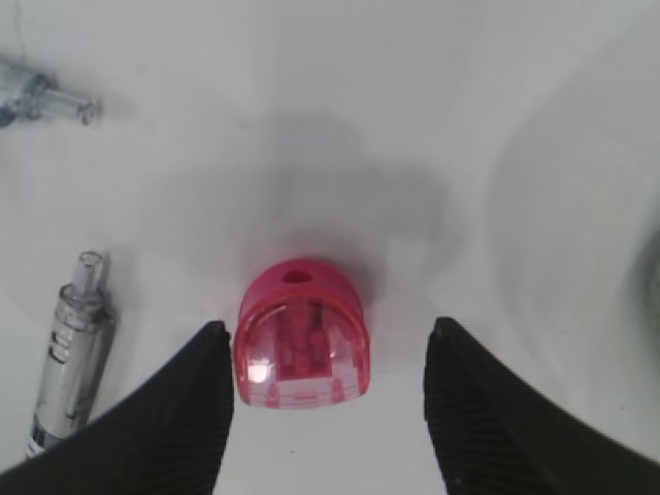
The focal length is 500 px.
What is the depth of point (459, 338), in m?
0.104
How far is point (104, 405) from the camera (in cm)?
15.8
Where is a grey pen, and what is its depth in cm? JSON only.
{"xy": [73, 350], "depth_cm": 13.8}
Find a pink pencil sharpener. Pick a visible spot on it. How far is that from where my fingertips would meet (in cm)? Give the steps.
Where the fingertips would meet: at (327, 334), depth ≈ 12.1 cm
Pink pencil sharpener: at (301, 334), depth ≈ 13.3 cm
Ahead = object depth - fingertip depth = 13.3 - 12.1 = 1.2 cm
Right of the fingertips ≈ -0.7 cm
Down from the fingertips ≈ 0.2 cm
Total distance = √(ahead² + right² + down²) = √(1.2² + (-0.7)² + 0.2²) = 1.4 cm
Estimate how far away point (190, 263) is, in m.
0.141
